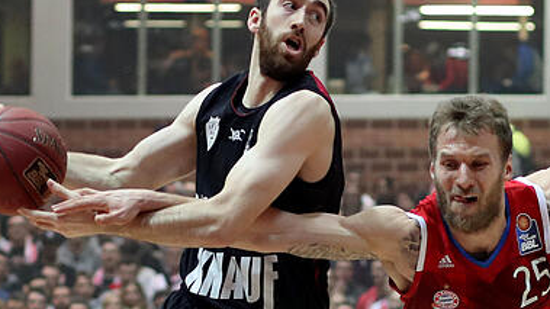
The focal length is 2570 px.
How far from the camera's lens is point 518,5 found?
86.8ft

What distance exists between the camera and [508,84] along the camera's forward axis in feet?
86.6

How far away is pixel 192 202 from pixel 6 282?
13702 millimetres

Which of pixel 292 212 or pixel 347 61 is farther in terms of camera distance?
pixel 347 61

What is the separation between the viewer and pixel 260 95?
8231mm

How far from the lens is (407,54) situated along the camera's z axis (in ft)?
88.6

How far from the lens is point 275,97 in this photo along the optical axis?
806 centimetres

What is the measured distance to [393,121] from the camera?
27.1m

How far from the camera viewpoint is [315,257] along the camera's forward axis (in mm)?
7939

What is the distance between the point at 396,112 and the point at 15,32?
14.0 ft

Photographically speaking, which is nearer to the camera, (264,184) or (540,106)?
(264,184)

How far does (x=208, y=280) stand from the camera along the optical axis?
8.13m

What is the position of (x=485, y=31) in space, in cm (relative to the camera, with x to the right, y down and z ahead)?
(218, -128, 2657)

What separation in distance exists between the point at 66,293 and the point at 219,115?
11933mm

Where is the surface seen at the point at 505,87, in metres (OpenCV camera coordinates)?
(2.37, -0.69, 26.39)

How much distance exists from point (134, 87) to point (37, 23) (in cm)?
126

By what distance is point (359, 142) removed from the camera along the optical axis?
89.0 feet

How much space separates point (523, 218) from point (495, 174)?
0.37 meters

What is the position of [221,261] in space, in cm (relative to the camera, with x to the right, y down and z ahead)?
(-17, 34, 811)

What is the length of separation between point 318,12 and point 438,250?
0.85m

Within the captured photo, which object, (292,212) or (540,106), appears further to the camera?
(540,106)
